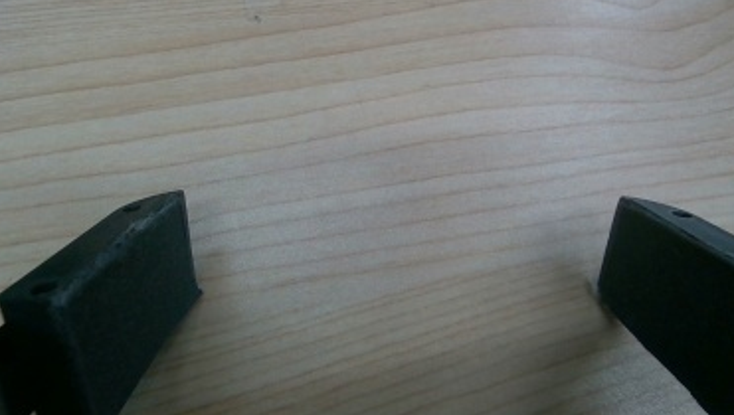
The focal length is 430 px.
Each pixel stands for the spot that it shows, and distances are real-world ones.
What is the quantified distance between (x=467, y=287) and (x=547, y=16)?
9.2cm

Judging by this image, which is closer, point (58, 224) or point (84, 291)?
point (84, 291)

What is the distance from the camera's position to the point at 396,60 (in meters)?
0.13

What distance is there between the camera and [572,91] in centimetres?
12.4

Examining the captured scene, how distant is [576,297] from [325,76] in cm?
8.7

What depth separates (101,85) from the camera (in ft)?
0.39

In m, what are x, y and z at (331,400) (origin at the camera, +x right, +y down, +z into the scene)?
(-0.008, 0.040, 0.091)

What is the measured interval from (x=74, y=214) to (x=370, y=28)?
0.317 feet

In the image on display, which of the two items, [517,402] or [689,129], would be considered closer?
[517,402]

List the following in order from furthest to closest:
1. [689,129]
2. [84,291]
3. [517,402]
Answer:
[689,129], [517,402], [84,291]

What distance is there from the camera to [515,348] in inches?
3.80

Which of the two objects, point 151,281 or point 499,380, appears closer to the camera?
point 151,281

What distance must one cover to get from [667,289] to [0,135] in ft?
0.51

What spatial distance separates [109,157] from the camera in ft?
0.36

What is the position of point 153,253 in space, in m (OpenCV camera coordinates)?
(-0.036, 0.008, 0.072)

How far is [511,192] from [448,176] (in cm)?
1.7

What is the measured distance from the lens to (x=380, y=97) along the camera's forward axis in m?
0.12

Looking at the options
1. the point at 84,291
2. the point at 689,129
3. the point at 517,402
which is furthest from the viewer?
the point at 689,129

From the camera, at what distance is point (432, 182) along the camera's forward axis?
0.365ft

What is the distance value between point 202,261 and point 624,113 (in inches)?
4.75

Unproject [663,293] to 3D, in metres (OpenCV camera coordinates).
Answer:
(0.051, 0.015, 0.076)

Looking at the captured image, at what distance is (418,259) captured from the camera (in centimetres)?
10.3

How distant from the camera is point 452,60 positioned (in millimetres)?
127
